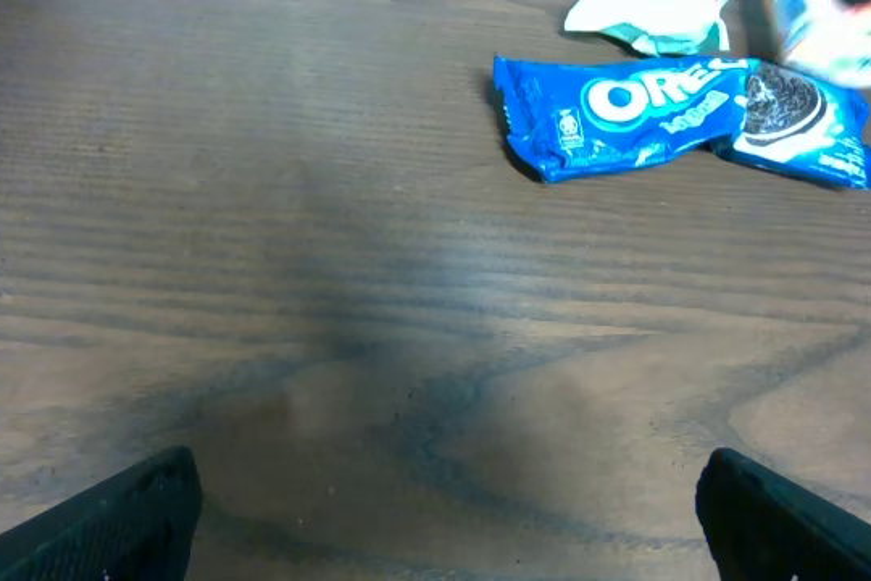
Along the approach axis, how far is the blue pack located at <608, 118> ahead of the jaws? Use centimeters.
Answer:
Roughly 15.6 cm.
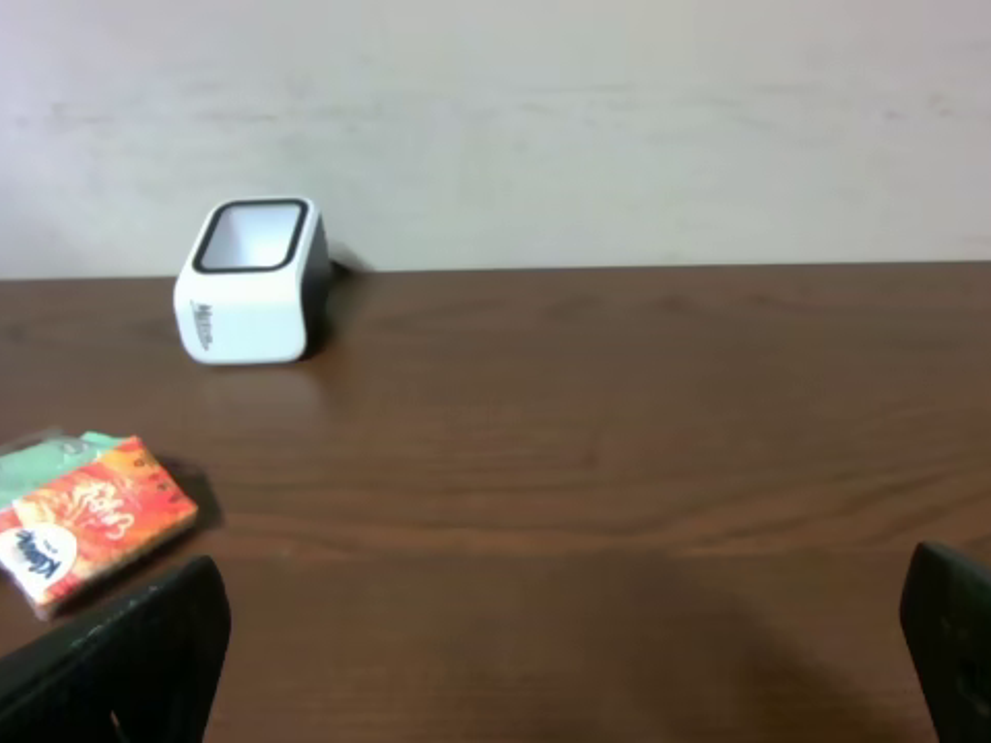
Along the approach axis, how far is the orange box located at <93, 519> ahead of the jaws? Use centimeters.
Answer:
Roughly 17.1 cm.
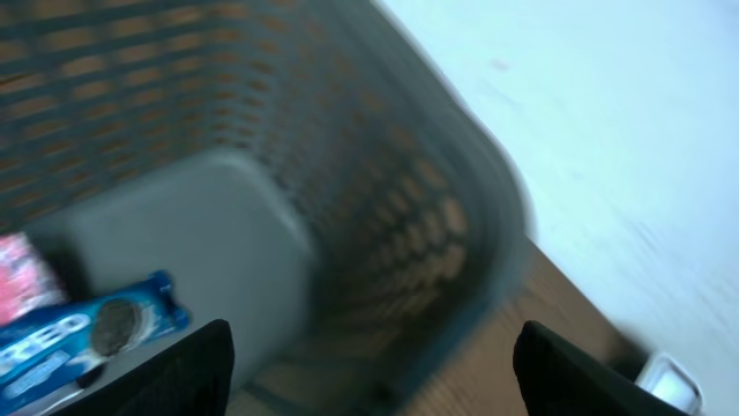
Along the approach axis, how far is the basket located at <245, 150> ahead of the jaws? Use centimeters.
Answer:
Roughly 34.8 cm.
